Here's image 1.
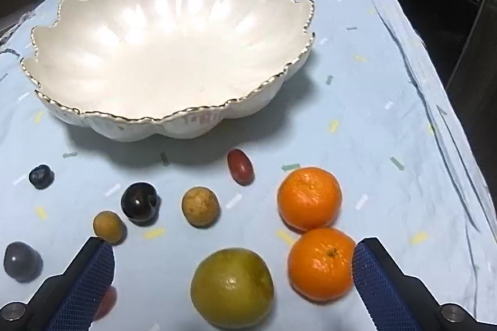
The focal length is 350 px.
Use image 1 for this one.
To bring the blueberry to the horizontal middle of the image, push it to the right.
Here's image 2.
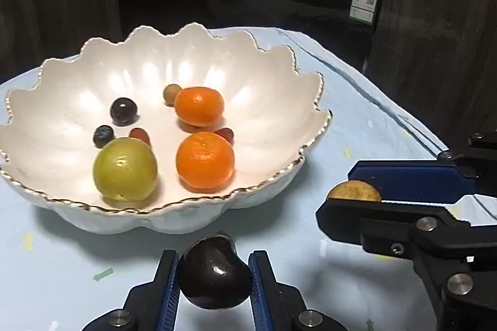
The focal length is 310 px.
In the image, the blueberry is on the left.
